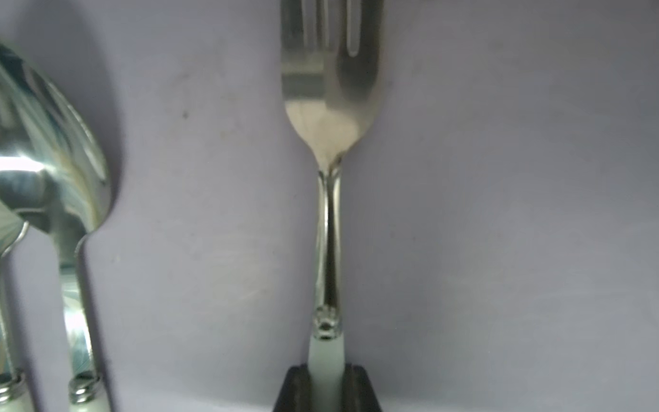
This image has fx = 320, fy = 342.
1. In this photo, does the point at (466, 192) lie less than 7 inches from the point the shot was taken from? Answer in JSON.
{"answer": true}
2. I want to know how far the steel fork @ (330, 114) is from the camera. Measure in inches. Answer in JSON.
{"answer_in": 3.0}
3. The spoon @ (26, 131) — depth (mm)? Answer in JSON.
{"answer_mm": 75}
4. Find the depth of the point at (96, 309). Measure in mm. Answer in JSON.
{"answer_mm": 102}
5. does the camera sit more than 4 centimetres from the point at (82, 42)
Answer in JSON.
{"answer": true}
